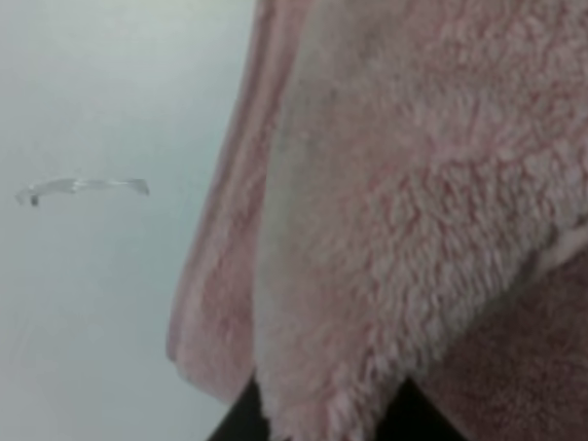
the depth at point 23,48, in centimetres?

Roughly 22.2 centimetres.

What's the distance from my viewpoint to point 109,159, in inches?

Depth: 8.7 inches.

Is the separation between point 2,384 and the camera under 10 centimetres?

Nope.

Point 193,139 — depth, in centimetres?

Close to 21.4 centimetres.

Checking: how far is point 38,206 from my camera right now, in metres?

It's roughly 0.232 metres from the lens.

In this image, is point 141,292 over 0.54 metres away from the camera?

Nope.

